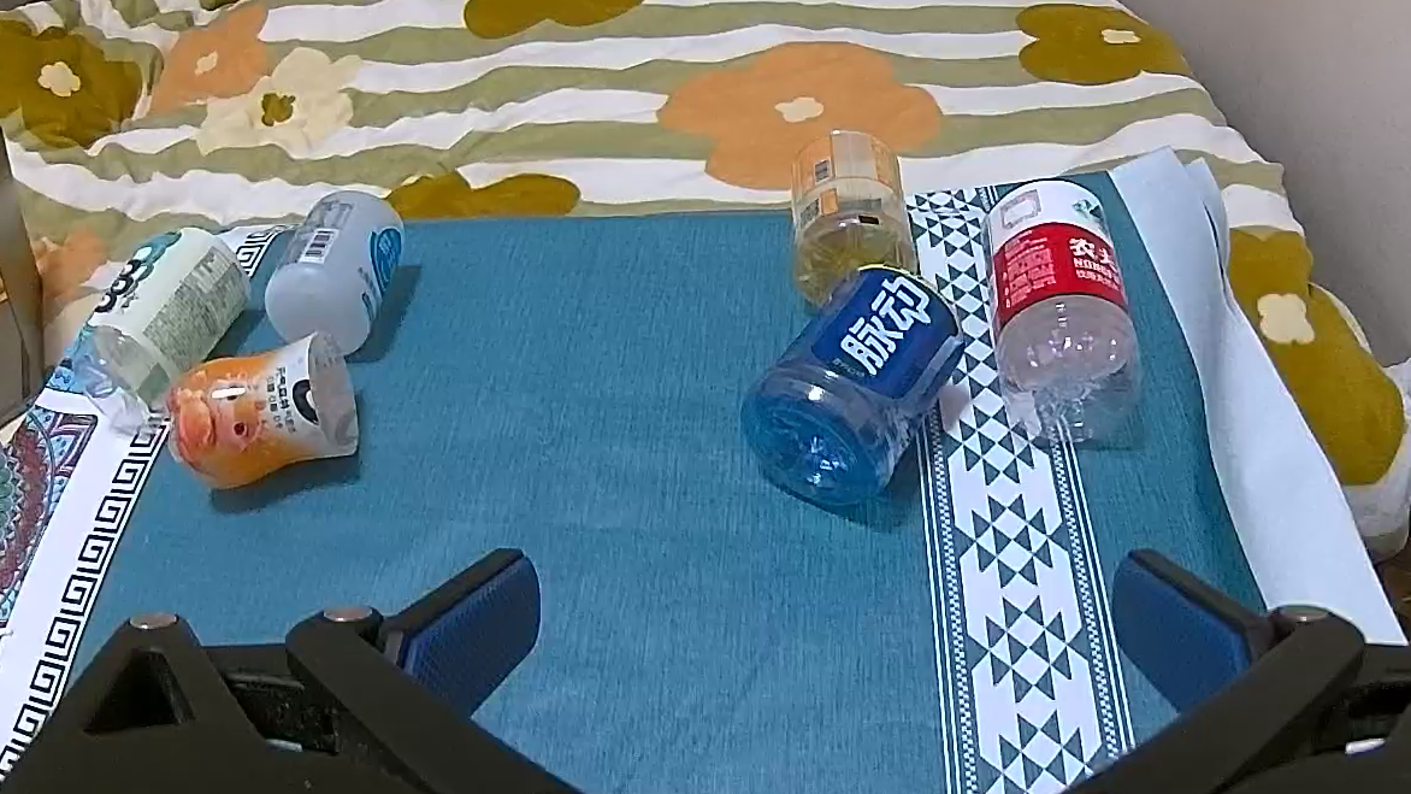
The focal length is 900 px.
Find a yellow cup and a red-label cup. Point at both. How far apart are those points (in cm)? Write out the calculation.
Yellow cup: pixel (848, 207), depth ≈ 42.2 cm
Red-label cup: pixel (1058, 310), depth ≈ 37.4 cm
Offset in the image plane ≈ 10.2 cm
Depth offset = 42.2 - 37.4 = 4.8 cm
Straight-line distance = √(offset in the image plane² + depth offset²) = √(10.2² + 4.8²) = 11.3 cm
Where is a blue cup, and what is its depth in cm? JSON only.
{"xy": [854, 382], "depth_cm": 34.0}
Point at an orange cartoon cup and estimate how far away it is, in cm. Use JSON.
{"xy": [258, 410], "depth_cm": 34.3}
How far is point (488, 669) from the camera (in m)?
0.11
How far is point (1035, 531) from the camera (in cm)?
36.3
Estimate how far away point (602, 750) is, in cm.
29.6
